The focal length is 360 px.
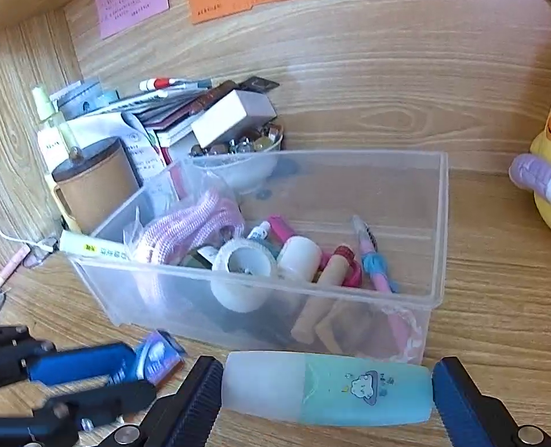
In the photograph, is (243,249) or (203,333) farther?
(203,333)

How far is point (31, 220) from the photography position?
48.0cm

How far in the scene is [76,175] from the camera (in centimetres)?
33.9

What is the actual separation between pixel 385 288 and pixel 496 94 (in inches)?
9.81

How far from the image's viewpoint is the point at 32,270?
0.43m

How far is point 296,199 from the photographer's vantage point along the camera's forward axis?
335 mm

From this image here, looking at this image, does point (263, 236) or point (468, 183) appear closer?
point (263, 236)

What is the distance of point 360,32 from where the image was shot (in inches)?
13.35

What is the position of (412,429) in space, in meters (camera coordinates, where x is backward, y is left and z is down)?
(-0.157, -0.071, 0.109)

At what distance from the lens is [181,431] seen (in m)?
0.08

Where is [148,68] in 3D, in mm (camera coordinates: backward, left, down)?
(-478, 194, -235)

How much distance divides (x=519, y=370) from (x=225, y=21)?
46.1 cm

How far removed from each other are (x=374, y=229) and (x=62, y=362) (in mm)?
261

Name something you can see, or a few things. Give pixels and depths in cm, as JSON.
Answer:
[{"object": "blue box", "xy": [156, 353], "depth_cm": 16.9}, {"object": "brown cup", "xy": [93, 185], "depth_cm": 35.1}]

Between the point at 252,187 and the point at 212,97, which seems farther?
the point at 212,97

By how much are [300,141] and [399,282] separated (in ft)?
0.82

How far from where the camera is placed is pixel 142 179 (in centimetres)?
43.6

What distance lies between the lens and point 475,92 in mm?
317
